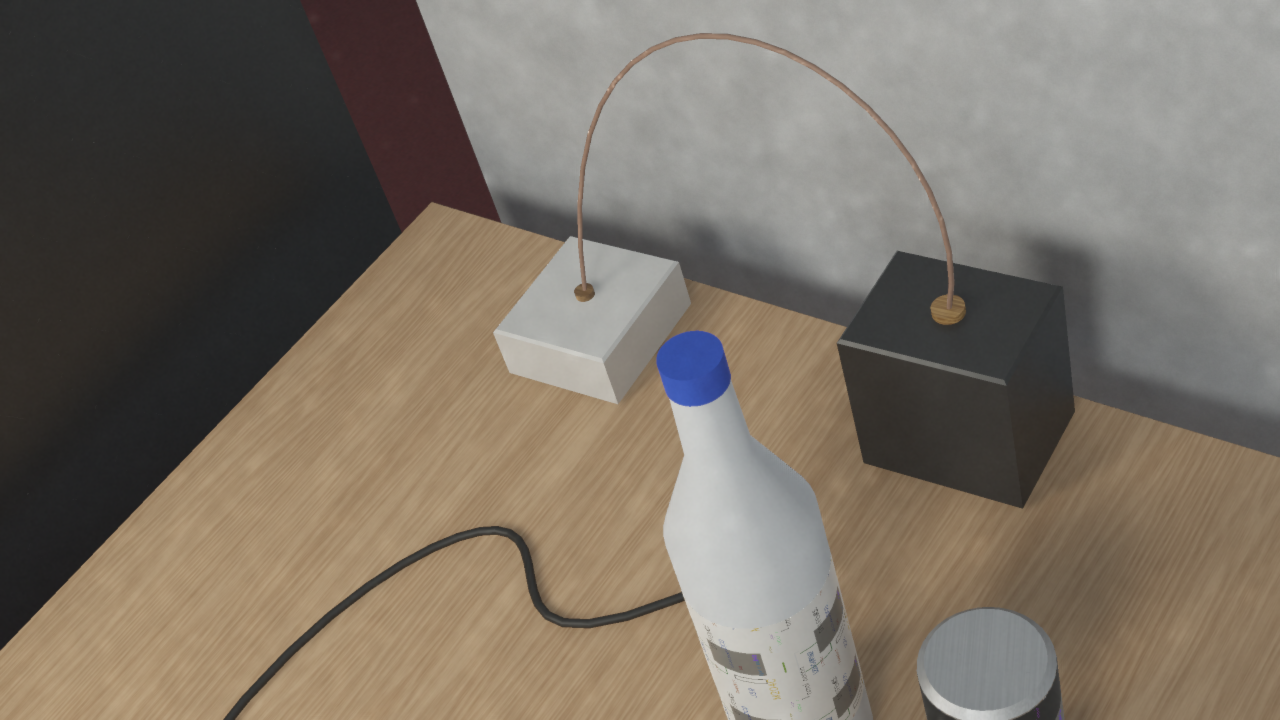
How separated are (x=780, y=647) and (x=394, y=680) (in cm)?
30.5

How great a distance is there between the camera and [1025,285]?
103.8cm

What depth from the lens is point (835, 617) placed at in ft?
2.95

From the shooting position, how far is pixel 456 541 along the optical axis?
115.1 centimetres

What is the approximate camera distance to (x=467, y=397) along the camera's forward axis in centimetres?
124.5

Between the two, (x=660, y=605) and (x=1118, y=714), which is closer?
(x=1118, y=714)

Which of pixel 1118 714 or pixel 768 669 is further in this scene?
pixel 1118 714

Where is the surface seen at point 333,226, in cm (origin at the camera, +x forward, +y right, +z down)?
(142.8, -24.2, -10.5)

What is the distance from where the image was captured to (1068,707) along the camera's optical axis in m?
0.97

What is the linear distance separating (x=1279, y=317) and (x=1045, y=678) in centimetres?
34.0

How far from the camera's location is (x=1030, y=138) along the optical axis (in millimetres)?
1083

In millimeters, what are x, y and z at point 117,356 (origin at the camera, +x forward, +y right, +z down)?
(1286, -372, -2)

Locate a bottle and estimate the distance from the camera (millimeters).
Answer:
[753,556], 837 millimeters

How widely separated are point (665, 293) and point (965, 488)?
0.26 m

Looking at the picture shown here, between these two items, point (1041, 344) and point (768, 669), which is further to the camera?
point (1041, 344)

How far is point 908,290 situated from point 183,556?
0.51 metres

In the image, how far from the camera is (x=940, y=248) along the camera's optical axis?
120.2 centimetres

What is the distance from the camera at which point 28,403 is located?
1.23m
